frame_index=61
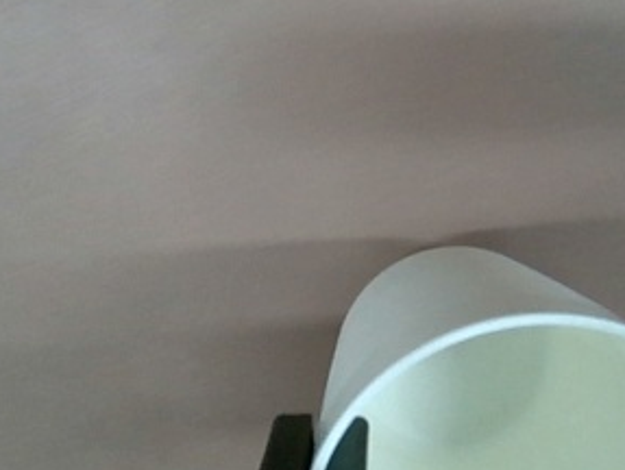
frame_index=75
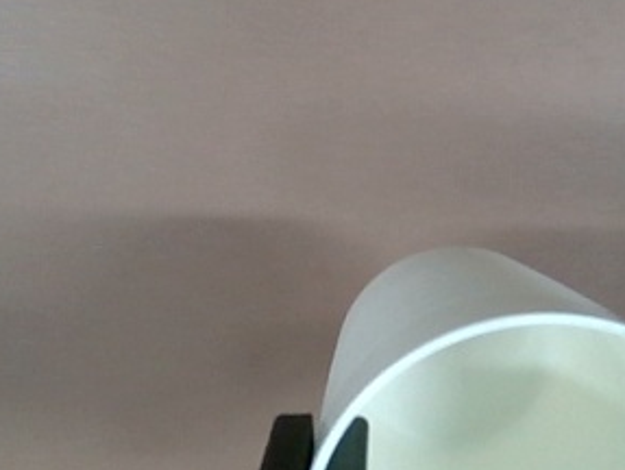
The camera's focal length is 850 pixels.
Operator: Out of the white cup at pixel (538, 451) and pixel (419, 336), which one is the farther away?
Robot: The white cup at pixel (538, 451).
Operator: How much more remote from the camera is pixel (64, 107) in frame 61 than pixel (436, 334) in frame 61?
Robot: Around 8.7 centimetres.
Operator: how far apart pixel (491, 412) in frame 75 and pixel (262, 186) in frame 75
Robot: Around 10.5 centimetres.
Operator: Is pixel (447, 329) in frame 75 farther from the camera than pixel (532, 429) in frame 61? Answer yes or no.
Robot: No.
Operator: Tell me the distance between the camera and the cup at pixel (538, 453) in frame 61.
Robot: Around 20.8 centimetres.
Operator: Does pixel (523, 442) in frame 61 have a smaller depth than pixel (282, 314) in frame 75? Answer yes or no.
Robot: Yes.
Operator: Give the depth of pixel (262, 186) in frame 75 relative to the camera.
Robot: Around 27.5 centimetres.
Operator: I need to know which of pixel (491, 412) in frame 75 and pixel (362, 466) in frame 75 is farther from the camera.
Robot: Pixel (491, 412) in frame 75.
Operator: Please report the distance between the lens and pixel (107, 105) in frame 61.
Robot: Around 21.8 centimetres.
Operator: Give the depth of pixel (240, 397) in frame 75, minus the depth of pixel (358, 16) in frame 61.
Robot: 7.4 centimetres.
